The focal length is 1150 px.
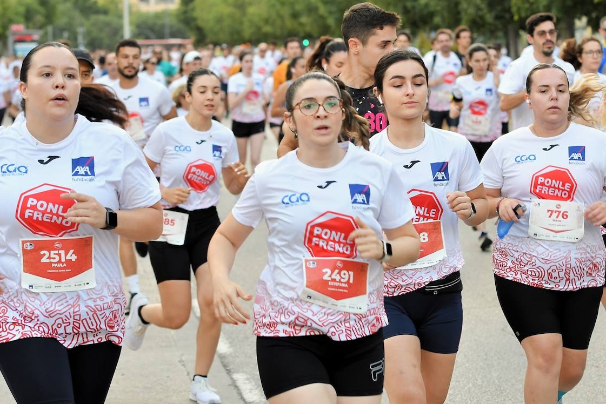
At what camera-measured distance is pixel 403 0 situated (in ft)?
144

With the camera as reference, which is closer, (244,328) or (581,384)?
(581,384)

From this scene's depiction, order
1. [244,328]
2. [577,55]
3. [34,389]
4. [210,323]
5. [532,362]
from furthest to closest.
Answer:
[577,55] → [244,328] → [210,323] → [532,362] → [34,389]

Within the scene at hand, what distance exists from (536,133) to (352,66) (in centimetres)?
96

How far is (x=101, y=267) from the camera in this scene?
4.37 m

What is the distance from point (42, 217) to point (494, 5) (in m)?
33.0

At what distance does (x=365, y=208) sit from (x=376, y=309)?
15.2 inches

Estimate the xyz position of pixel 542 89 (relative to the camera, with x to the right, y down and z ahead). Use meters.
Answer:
(1.14, -0.53, 5.48)

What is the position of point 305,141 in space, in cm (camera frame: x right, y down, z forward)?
(1, -22, 421)

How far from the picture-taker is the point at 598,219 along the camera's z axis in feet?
17.3

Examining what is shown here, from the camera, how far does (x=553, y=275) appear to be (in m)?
5.38

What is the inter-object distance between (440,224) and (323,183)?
1058mm

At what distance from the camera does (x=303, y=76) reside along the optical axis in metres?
4.29

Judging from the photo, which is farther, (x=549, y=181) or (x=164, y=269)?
(x=164, y=269)

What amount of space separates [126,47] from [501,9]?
89.3ft

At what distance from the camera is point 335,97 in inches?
165

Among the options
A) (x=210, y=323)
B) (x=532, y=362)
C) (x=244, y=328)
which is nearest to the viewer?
(x=532, y=362)

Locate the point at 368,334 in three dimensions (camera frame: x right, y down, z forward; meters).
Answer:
(0.24, 0.48, 4.21)

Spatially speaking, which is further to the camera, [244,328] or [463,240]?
[463,240]

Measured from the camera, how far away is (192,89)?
7.51 m

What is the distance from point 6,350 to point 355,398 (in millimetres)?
1277

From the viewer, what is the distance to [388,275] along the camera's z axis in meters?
5.04

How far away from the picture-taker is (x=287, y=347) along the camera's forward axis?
4118 millimetres
